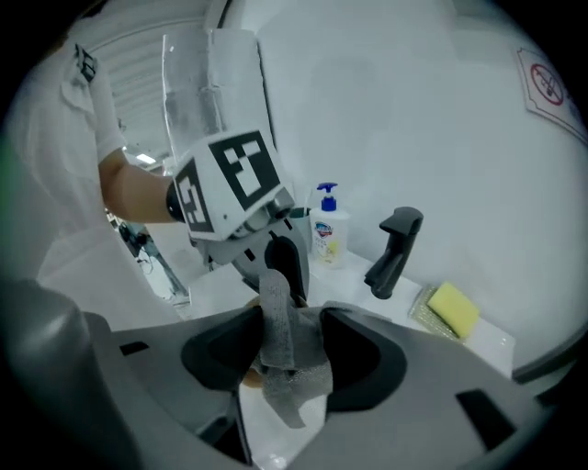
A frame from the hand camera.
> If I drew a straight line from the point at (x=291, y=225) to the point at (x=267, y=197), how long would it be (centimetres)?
approx 6.8 centimetres
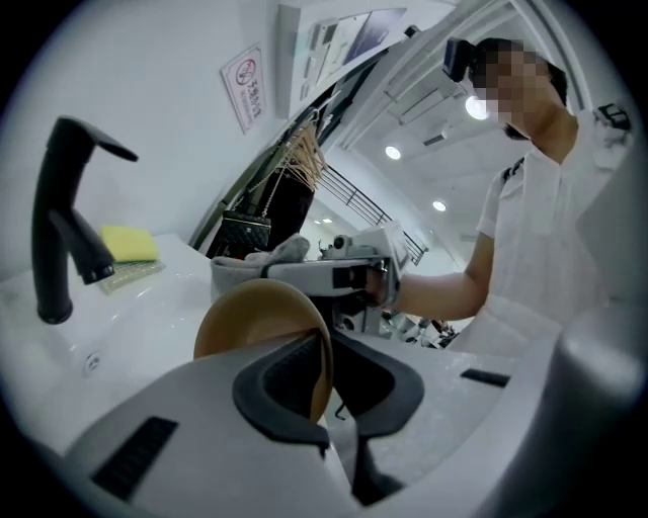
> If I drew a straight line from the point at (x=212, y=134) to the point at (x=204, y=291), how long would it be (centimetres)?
approx 37.1 centimetres
